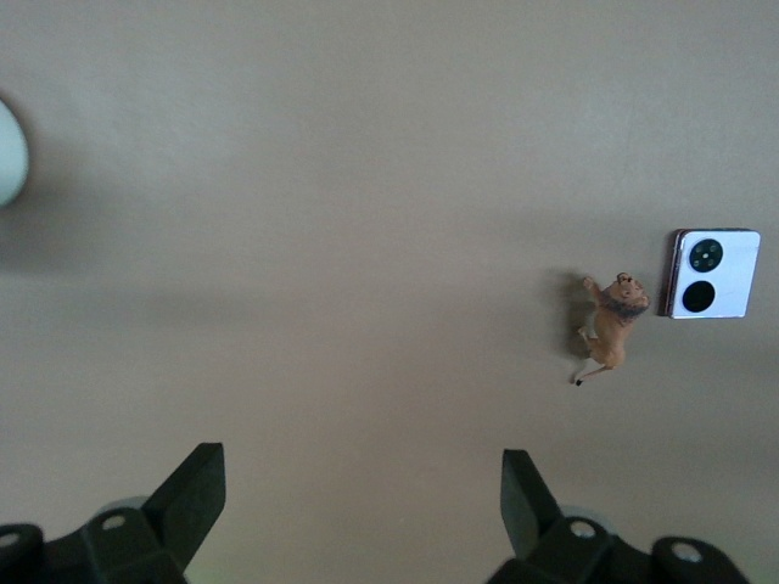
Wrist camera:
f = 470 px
(1) Estimate the distance between the camera and the lion. Measure in inches.
Solution: roughly 15.4 inches
(2) how far up or down should you move the gripper, in its own frame, to line up on the lion (inches)?
Solution: 1.5 inches up
(3) How much do the fingers need to go left or right to get in line with the lion (inches)?
Solution: 7.9 inches to the right
